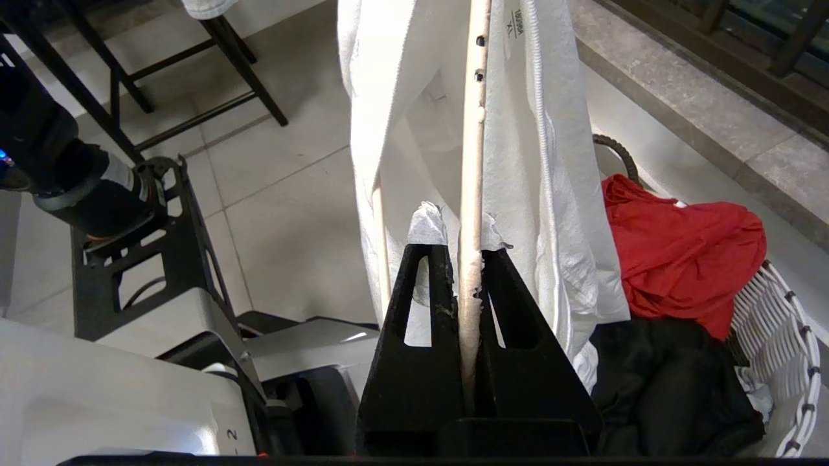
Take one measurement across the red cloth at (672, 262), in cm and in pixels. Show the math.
Real size ≈ 13.0 cm
Opposite edges: (659, 316), (687, 206)
Size in pixels = sqrt((687 - 659)^2 + (316 - 206)^2) = 114 px
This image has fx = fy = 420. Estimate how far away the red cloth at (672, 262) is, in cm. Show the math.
Distance from the camera = focal length * real size / size in pixels = 420 * 13.0 / 114 = 47.9 cm
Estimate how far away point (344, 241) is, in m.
1.074
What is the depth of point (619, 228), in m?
0.505
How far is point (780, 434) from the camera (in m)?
0.390
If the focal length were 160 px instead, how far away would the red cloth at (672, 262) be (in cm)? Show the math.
Distance from the camera = focal length * real size / size in pixels = 160 * 13.0 / 114 = 18.2 cm
